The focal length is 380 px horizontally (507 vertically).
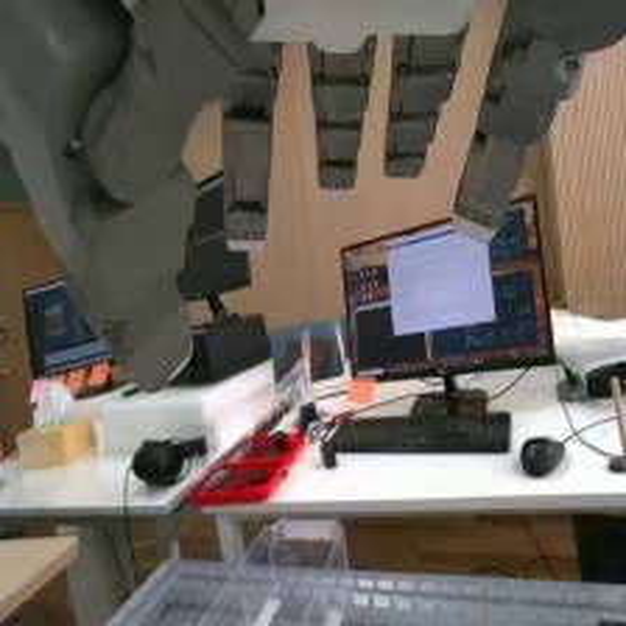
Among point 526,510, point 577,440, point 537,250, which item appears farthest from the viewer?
point 537,250

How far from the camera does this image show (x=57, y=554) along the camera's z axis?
29.18 inches

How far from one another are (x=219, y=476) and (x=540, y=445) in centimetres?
71.6

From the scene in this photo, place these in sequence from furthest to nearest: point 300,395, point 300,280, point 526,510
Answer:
point 300,280, point 300,395, point 526,510

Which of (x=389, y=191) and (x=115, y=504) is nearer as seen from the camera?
(x=115, y=504)

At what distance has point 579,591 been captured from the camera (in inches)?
14.99

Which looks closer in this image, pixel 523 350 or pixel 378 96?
pixel 523 350

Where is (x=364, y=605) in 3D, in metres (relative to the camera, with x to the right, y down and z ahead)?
(0.053, 0.247, 0.425)

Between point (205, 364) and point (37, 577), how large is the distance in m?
0.626

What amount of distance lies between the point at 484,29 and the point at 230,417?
2.531 meters

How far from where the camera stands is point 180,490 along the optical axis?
0.976 meters

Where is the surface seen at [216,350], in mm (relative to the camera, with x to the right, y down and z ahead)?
(-331, 97, 1265)

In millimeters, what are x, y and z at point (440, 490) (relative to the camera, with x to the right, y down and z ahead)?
(233, 255, 722)

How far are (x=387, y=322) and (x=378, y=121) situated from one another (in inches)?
79.15

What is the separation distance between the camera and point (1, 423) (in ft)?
12.152

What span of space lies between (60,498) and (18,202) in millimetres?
3354

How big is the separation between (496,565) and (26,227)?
168.19 inches

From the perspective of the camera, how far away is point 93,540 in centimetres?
193.7

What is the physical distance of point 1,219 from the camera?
3610mm

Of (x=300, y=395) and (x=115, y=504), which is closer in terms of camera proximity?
(x=115, y=504)

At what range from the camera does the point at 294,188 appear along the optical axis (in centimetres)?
304.4

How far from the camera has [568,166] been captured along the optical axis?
2218mm

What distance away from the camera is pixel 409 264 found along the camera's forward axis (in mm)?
1087
